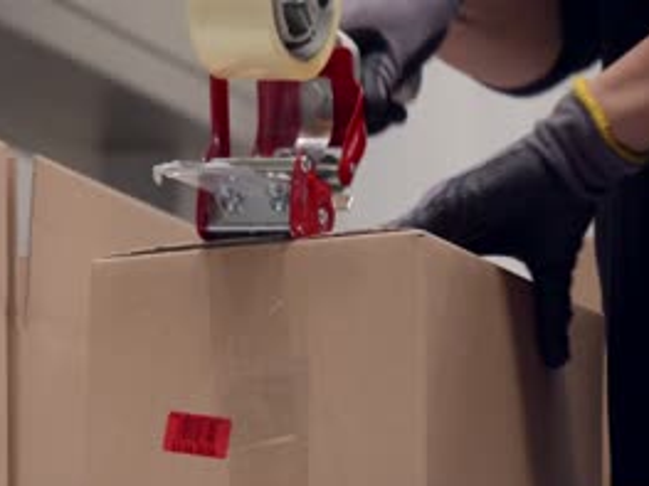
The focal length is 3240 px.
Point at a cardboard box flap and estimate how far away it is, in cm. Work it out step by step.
Position in the image: (250, 243)
Edges: (112, 255), (430, 235)
Size in the image = sqrt((430 - 112)^2 + (255 - 235)^2) = 319 px
Physical size: about 25.3 cm
Depth = focal length * physical size / size in the image = 3240 * 25.3 / 319 = 257.0 cm
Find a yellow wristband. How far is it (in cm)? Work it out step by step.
Position in the image: (605, 124)
Edges: (573, 82), (637, 164)
Size in the image = sqrt((637 - 573)^2 + (164 - 82)^2) = 104 px
Physical size: about 8.7 cm
Depth = focal length * physical size / size in the image = 3240 * 8.7 / 104 = 271.0 cm
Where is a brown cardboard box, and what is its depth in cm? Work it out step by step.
Position in the image: (341, 410)
Edges: (95, 371), (598, 450)
Size in the image = sqrt((598 - 95)^2 + (450 - 371)^2) = 509 px
Physical size: about 40.1 cm
Depth = focal length * physical size / size in the image = 3240 * 40.1 / 509 = 255.3 cm
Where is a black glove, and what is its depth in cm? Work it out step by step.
Position in the image: (536, 205)
Edges: (541, 354), (588, 92)
Size in the image = sqrt((588 - 541)^2 + (354 - 92)^2) = 266 px
Physical size: about 22.3 cm
Depth = focal length * physical size / size in the image = 3240 * 22.3 / 266 = 271.6 cm
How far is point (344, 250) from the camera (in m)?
2.526
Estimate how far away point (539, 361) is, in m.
2.715
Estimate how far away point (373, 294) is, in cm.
251.0
